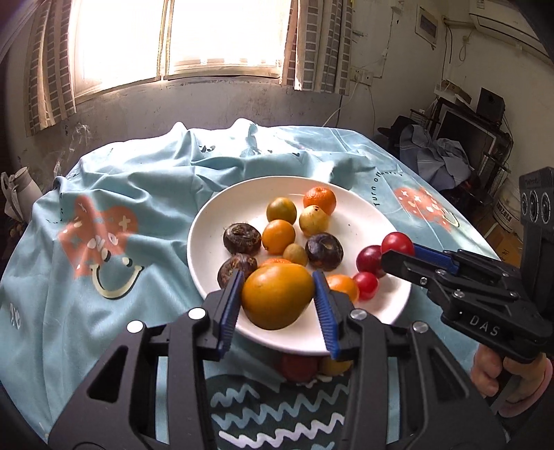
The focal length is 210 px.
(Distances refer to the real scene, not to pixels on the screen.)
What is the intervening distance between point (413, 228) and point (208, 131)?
0.495m

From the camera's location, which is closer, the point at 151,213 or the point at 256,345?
the point at 256,345

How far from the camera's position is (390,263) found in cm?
13.6

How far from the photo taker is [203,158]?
1.302 feet

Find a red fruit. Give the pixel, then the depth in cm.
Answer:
(298, 367), 13.5 cm

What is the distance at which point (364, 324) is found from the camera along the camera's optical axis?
7.0cm

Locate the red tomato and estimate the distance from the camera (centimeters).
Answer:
[397, 242], 14.3 centimeters

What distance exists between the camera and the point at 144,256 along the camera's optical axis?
0.682 feet

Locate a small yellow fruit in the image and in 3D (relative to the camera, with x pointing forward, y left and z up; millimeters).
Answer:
[334, 366], at (137, -46, -119)

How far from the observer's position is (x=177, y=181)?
0.928 ft

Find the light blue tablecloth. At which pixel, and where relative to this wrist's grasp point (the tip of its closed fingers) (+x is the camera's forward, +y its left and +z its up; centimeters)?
(104, 294), offset (3.5, 19.0, -4.8)

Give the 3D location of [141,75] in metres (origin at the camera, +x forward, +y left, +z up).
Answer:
(0.613, 0.585, 0.618)

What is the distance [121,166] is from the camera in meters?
0.353

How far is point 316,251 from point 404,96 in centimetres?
144.1

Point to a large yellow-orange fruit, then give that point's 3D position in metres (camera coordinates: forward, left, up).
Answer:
(277,296), at (0.097, 0.000, -0.037)

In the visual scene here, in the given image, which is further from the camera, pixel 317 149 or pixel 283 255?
pixel 317 149

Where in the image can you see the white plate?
(208, 249)

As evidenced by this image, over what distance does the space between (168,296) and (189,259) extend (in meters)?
0.042

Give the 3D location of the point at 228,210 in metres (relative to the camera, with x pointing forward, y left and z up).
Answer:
(0.267, 0.062, 0.011)

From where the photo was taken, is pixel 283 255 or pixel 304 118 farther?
pixel 304 118

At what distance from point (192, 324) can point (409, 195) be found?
1.423 feet

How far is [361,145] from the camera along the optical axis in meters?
0.511

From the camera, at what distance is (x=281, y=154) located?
0.376 meters
